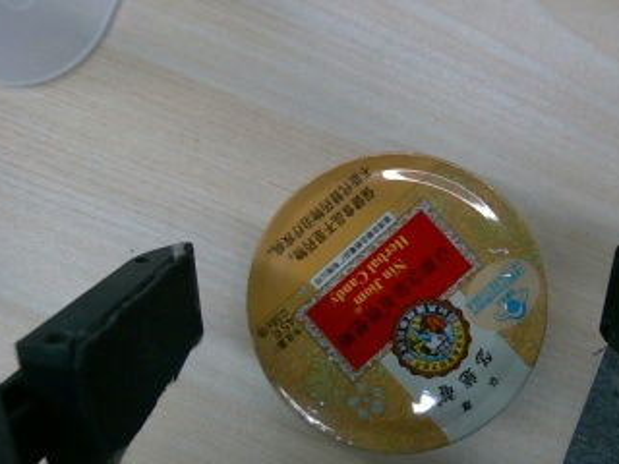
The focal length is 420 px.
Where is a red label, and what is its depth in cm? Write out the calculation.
Position in the image: (416, 265)
Opposite edges: (331, 341), (446, 237)
Size in pixels = sqrt((446 - 331)^2 + (341 - 237)^2) = 155 px
True size: about 3.6 cm
Depth = focal length * true size / size in pixels = 420 * 3.6 / 155 = 9.8 cm
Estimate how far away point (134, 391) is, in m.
0.07
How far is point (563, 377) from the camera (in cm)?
11.9
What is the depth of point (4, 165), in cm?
12.4
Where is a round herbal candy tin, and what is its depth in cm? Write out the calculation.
Position in the image: (397, 285)
Opposite edges: (248, 303), (546, 303)
Size in pixels = 546 - 248 = 298 px
True size: about 6.9 cm
Depth = focal length * true size / size in pixels = 420 * 6.9 / 298 = 9.7 cm
